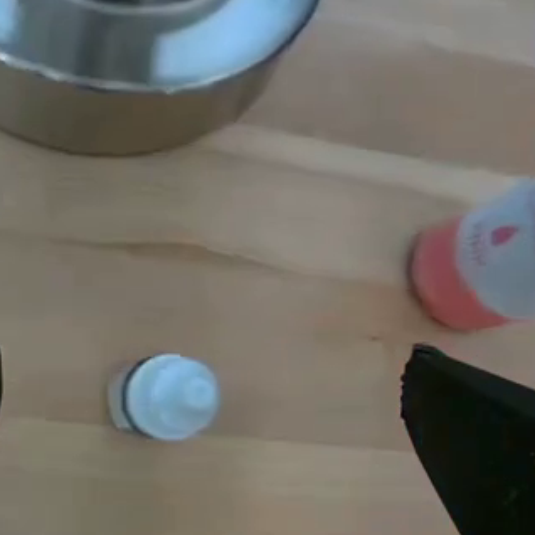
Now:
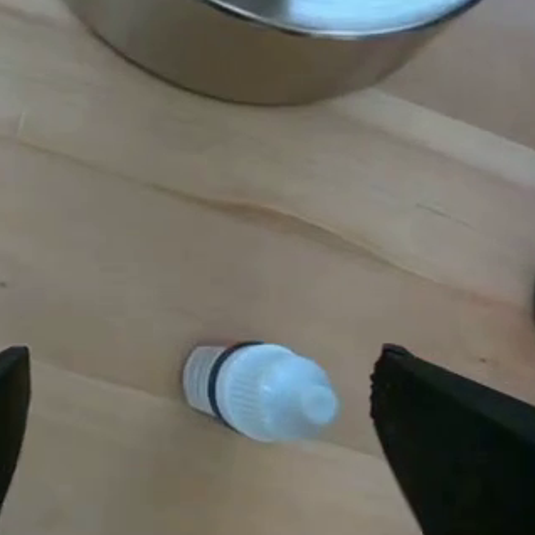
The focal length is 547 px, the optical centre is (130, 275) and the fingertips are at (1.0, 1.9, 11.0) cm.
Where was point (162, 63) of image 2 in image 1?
[47, 135]
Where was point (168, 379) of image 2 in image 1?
[98, 408]
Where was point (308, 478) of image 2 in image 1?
[228, 471]
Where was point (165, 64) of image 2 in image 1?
[50, 136]
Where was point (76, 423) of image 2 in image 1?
[20, 462]
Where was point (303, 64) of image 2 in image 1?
[169, 115]
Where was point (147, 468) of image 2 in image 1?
[90, 492]
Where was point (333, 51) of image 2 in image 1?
[192, 100]
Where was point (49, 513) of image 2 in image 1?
out of view
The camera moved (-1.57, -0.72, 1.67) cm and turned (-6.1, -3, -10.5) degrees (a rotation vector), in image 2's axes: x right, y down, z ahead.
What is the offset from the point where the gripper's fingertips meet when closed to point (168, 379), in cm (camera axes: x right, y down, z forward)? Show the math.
Same point in image 1: (98, 408)
Lens distortion: small
With the camera's turn undone = (98, 408) rotated by (6.1, 3, 10.5) degrees = (109, 342)
Shift in x = 109 - 168 = -59 px
Pixels from centre = 109 - 130 = -21 px
Depth = (focal length * move right - pixels from centre * move ahead) / shift = (547 * (-1.57) - (-21) * 1.67) / (-59) = (-858.79 - (-35.07)) / (-59) = -823.72 / (-59) = 14.0 cm
Right of the camera = (x - centre x) * depth / focal length = (168 - 130) * 14.0 / 547 = 1.0 cm
Down from the camera = (y - centre y) * depth / focal length = (379 - 275) * 14.0 / 547 = 2.7 cm
Offset = (right, down, depth) - fingertips = (1.0, 2.7, 14.0) - (1.0, 1.9, 11.0) = (0.0, 0.8, 3.0) cm
If I closed now, would that point be between the fingertips? no
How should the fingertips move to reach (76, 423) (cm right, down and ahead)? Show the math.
Same point in image 1: (20, 462)
Lens distortion: small
With the camera's turn undone = (20, 462) rotated by (6.1, 3, 10.5) degrees = (26, 378)
Shift in x = 26 - 76 = -50 px
Pixels from centre = 26 - 130 = -104 px
Depth = (focal length * move right - pixels from centre * move ahead) / shift = (547 * (-1.57) - (-104) * 1.67) / (-50) = (-858.79 - (-173.68)) / (-50) = -685.11 / (-50) = 13.7 cm
Right of the camera = (x - centre x) * depth / focal length = (76 - 130) * 13.7 / 547 = -1.4 cm
Down from the camera = (y - centre y) * depth / focal length = (423 - 275) * 13.7 / 547 = 3.7 cm
Offset = (right, down, depth) - fingertips = (-1.4, 3.7, 13.7) - (1.0, 1.9, 11.0) = (-2.4, 1.8, 2.7) cm
If I closed now, would that point be between the fingertips? no
